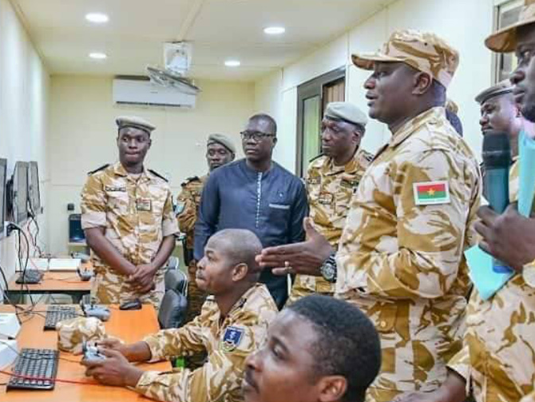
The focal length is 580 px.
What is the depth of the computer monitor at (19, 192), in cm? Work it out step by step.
Edges: (20, 160), (19, 223)
Real size ≈ 38.5 cm
Size in the image = √((20 - 19)² + (223 - 160)²) = 63 px
Distance = focal length · real size / size in the image = 580 · 38.5 / 63 = 354.4 cm
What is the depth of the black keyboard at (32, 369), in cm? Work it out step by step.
Edges: (11, 369), (57, 369)
Real size ≈ 14.8 cm
Size in the image = 57 - 11 = 46 px
Distance = focal length · real size / size in the image = 580 · 14.8 / 46 = 186.6 cm
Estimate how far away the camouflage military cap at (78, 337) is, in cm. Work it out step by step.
Edges: (56, 333), (106, 333)
Real size ≈ 18.0 cm
Size in the image = 106 - 56 = 50 px
Distance = focal length · real size / size in the image = 580 · 18.0 / 50 = 208.8 cm
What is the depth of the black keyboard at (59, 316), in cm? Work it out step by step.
Edges: (44, 314), (79, 314)
Real size ≈ 16.4 cm
Size in the image = 79 - 44 = 35 px
Distance = focal length · real size / size in the image = 580 · 16.4 / 35 = 271.8 cm
